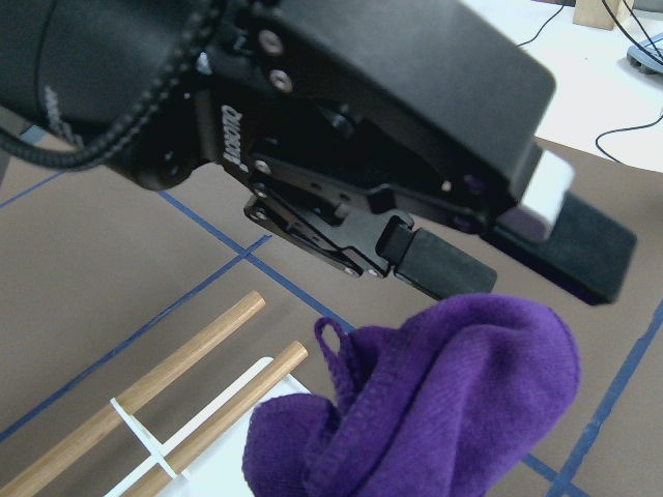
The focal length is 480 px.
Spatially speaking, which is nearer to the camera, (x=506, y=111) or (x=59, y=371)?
(x=506, y=111)

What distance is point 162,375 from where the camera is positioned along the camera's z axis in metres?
0.324

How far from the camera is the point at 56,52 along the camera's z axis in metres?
0.122

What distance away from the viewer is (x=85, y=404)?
1.559 ft

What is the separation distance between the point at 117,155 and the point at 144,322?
43.9 cm

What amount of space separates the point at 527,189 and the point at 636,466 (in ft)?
1.187

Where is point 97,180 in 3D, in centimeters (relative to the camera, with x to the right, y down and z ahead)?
(-36.9, -10.4, 75.3)

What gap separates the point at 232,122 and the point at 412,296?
1.284 feet

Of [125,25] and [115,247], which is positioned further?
[115,247]

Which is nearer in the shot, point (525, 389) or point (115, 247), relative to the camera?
point (525, 389)

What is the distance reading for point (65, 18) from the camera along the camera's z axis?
4.68 inches

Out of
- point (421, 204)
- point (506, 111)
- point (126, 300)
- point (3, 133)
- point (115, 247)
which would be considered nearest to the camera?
point (506, 111)

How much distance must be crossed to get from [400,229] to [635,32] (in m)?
1.129

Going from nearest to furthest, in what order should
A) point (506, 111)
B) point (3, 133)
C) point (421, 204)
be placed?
1. point (506, 111)
2. point (421, 204)
3. point (3, 133)

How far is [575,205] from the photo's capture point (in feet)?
0.428

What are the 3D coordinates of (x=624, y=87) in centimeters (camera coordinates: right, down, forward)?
(55.4, -30.4, 90.8)

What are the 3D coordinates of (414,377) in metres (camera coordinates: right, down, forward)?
(0.023, 0.037, 0.137)

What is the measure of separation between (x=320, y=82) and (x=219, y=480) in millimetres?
387

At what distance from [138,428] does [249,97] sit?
10.49 inches

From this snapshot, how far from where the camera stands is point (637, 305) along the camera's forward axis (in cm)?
46.2

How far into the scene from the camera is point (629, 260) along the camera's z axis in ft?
0.440

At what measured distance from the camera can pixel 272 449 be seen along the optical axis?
0.502 ft

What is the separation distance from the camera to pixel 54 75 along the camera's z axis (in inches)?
4.93
